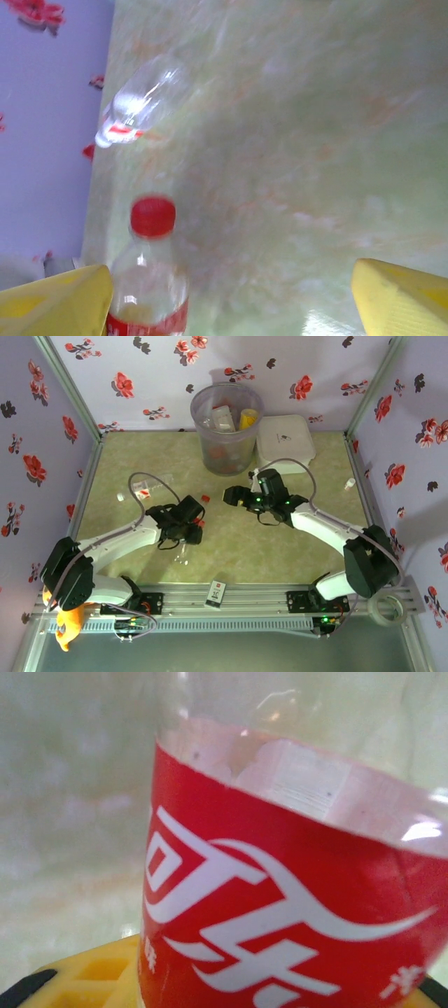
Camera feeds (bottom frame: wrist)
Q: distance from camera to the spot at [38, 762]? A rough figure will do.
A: About 138 mm
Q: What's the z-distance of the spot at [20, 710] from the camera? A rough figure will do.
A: About 133 mm
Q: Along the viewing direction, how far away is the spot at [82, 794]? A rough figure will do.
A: About 143 mm
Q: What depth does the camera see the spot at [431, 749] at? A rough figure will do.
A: About 157 mm
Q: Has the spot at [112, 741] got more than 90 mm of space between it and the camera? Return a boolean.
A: True
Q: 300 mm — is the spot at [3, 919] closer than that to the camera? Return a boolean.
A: True
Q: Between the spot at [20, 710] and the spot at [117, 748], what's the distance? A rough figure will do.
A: About 48 mm
